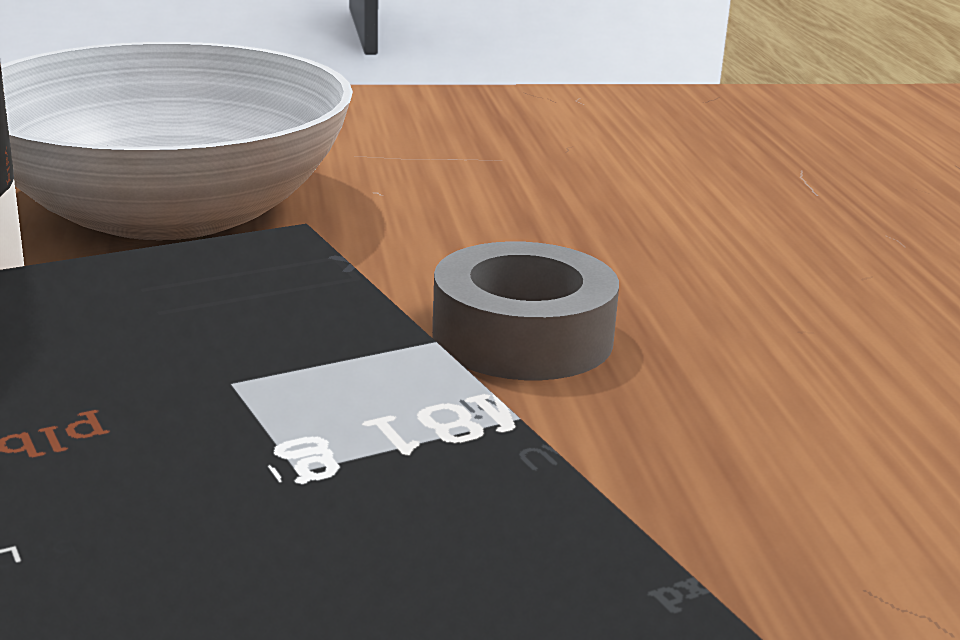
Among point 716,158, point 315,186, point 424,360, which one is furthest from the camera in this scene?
point 716,158

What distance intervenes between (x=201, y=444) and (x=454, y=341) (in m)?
0.115

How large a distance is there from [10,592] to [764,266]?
0.285m

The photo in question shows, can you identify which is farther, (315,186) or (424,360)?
(315,186)

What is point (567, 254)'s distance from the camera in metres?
0.383

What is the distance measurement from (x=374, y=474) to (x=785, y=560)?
9.7 cm

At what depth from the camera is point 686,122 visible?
1.882ft

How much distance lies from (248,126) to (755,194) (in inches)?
7.59

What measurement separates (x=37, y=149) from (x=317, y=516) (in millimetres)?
199

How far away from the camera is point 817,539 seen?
29.1cm

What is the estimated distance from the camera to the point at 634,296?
404 millimetres

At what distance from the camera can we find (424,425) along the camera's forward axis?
264mm

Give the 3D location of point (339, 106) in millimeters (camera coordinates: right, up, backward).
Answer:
(-46, 70, -425)

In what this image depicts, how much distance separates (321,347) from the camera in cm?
29.3

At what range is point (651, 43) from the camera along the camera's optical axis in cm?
339.2

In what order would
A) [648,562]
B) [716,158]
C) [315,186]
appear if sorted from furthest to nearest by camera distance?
1. [716,158]
2. [315,186]
3. [648,562]

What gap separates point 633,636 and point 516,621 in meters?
0.019

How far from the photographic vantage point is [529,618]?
211 mm

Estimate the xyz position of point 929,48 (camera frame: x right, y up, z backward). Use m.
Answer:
(0.393, 0.237, -1.136)

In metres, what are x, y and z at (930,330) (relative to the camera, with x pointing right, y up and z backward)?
(0.136, -0.003, -0.392)

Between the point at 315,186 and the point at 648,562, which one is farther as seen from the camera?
the point at 315,186

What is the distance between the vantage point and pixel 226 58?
1.602 ft

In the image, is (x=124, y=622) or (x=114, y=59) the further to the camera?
(x=114, y=59)
